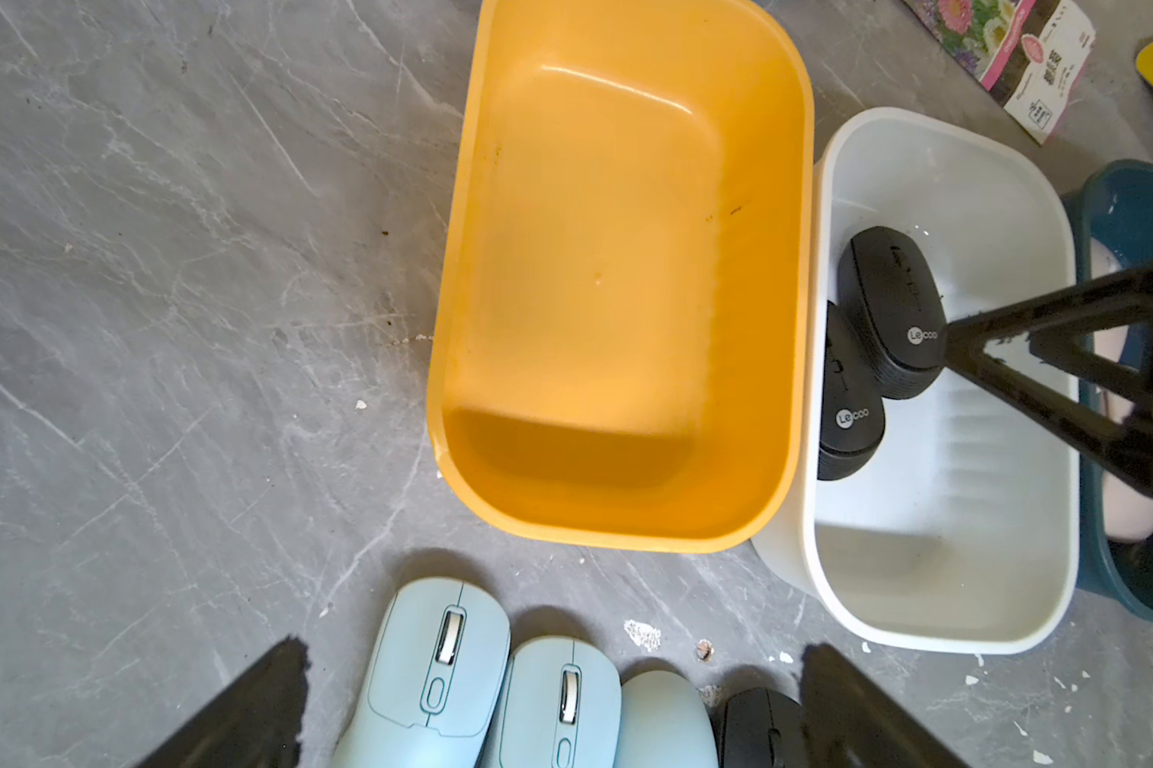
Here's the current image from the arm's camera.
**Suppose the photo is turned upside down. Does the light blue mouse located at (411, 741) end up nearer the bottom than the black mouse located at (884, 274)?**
no

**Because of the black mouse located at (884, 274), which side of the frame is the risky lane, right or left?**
right

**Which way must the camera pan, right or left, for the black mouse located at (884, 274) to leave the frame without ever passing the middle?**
left

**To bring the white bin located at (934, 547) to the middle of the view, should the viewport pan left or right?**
right

